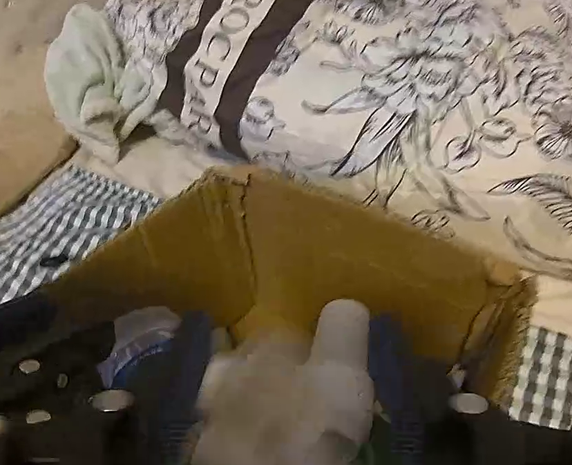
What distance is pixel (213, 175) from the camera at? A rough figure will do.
30 cm
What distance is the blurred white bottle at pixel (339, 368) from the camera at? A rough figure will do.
20 cm
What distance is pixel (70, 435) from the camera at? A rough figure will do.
7 cm
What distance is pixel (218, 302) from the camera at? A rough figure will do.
35 cm
